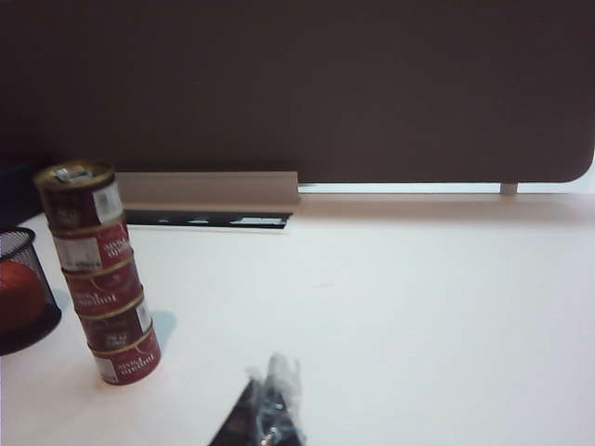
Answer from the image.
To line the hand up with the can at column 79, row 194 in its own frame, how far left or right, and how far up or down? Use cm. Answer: 15.2 left / 5.8 down
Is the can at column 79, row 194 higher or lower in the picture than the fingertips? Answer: higher
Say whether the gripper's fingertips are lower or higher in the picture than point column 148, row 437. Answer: higher
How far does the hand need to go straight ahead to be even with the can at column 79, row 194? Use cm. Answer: 19.9
